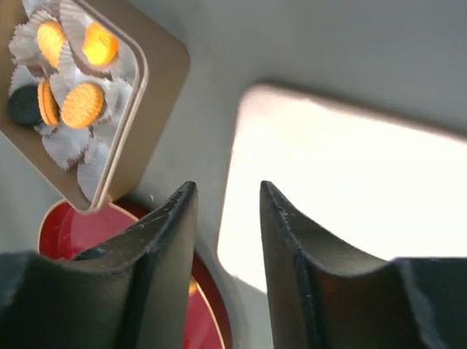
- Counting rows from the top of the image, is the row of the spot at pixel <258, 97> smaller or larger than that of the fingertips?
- The row number is smaller for the spot at pixel <258, 97>.
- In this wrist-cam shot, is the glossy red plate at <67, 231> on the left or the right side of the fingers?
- Easy: left.
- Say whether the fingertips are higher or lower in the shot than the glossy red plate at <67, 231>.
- The fingertips are higher in the shot.
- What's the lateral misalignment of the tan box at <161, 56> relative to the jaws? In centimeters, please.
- For the tan box at <161, 56>: 5.3cm to the left.
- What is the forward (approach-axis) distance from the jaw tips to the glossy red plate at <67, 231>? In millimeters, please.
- Approximately 121mm.
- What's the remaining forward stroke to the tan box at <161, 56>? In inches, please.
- Approximately 5.5in.
